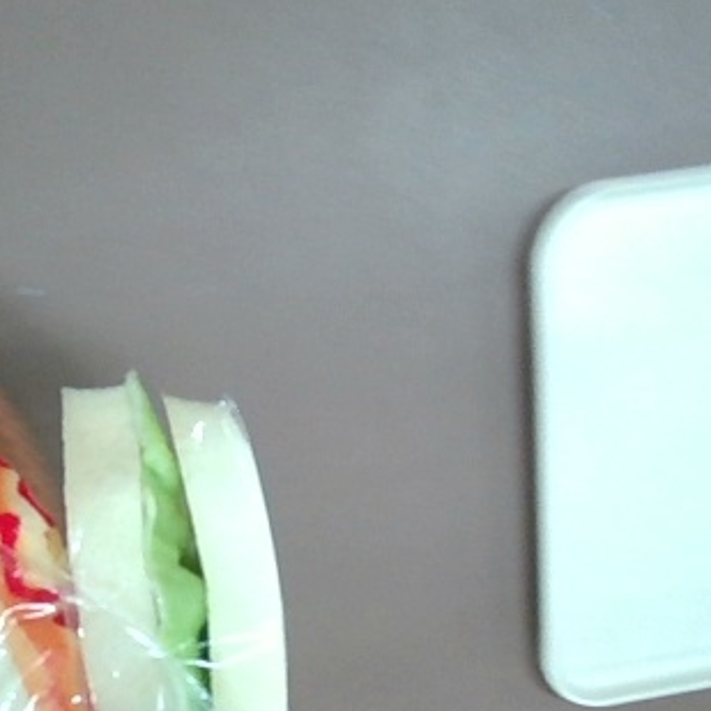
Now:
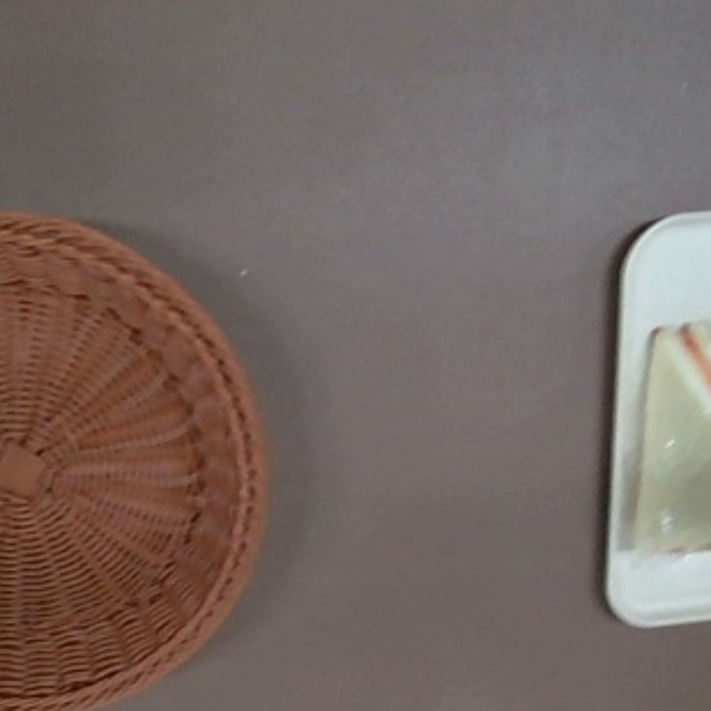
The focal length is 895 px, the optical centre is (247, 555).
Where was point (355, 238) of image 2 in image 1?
[175, 237]
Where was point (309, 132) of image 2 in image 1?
[97, 97]
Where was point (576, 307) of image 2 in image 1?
[477, 311]
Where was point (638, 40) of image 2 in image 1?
out of view
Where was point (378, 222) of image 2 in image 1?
[204, 213]
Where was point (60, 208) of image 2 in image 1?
out of view
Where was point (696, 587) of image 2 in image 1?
[655, 653]
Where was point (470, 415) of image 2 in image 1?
[351, 458]
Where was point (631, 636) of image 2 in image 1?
out of view
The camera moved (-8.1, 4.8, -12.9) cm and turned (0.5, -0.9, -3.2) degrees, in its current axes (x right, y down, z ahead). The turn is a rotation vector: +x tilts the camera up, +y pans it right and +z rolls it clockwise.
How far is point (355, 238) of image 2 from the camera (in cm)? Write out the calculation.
In image 1: (175, 237)
Lens distortion: small
With the camera's turn undone = (175, 237) rotated by (-0.5, 0.9, 3.2) degrees = (207, 243)
Disparity in x = 207 - 355 = -148 px
Pixels from centre = 207 - 247 = -40 px
Depth = (focal length * move right - pixels from centre * move ahead) / disparity = (895 * (-8.1) - (-40) * (-12.9)) / (-148) = (-7249.5 - 516) / (-148) = -7765.5 / (-148) = 52.5 cm
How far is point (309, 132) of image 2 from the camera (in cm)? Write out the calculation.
In image 1: (97, 97)
Lens distortion: small
With the camera's turn undone = (97, 97) rotated by (-0.5, 0.9, 3.2) degrees = (137, 101)
Disparity in x = 137 - 309 = -172 px
Pixels from centre = 137 - 247 = -110 px
Depth = (focal length * move right - pixels from centre * move ahead) / disparity = (895 * (-8.1) - (-110) * (-12.9)) / (-172) = (-7249.5 - 1419) / (-172) = -8668.5 / (-172) = 50.4 cm
